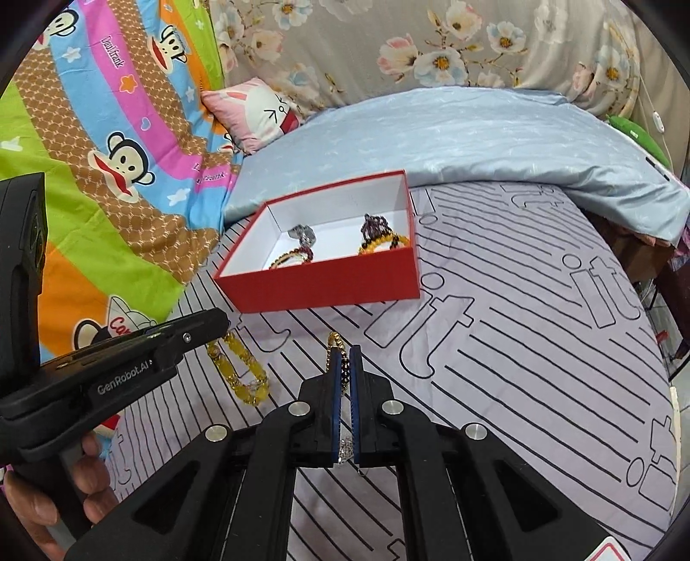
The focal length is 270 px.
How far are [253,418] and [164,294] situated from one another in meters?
0.334

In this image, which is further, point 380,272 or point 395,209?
point 395,209

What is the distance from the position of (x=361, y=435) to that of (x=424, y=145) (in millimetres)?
544

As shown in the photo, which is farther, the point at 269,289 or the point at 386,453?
the point at 269,289

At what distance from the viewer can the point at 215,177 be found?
617mm

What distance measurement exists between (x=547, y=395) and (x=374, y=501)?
0.511ft

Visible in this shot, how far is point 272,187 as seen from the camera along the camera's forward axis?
52.3 centimetres

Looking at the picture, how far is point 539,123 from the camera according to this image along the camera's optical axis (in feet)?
1.592

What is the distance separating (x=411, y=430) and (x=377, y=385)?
1.12 inches

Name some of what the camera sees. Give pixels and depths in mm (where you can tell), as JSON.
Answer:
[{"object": "yellow bead bracelet", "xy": [242, 371]}, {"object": "gold bead chain", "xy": [336, 342]}, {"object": "striped sheet", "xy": [518, 345], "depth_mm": 195}]

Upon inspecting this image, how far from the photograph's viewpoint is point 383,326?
0.842ft

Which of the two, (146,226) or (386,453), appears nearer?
(386,453)

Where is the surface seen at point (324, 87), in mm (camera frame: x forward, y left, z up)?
(921, 98, 884)

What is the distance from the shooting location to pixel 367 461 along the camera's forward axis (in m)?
0.065

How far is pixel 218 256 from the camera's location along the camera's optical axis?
0.468 m

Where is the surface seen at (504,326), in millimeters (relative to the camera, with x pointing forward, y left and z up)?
(212, -144, -33)

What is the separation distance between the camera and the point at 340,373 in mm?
102

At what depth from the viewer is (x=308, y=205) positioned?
1.325ft
